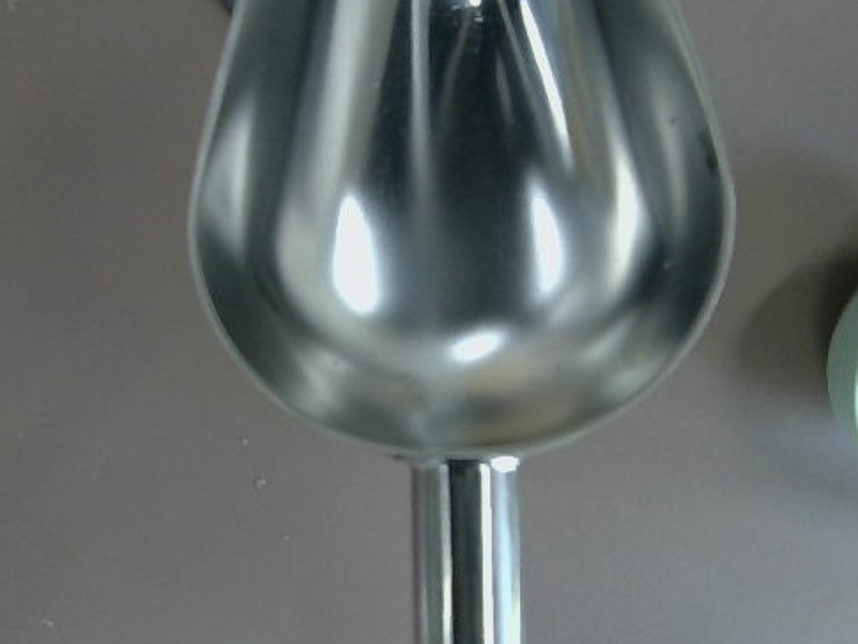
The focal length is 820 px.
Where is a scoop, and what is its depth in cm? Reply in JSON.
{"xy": [460, 223], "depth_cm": 12.6}
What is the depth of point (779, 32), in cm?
36.6
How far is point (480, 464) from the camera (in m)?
0.115
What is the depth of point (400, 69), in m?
0.133
